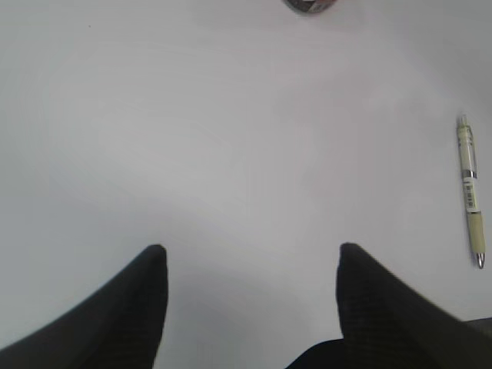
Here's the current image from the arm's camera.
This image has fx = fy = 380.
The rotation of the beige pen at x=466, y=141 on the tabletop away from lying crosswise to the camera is 86°.
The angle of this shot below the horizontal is 77°.
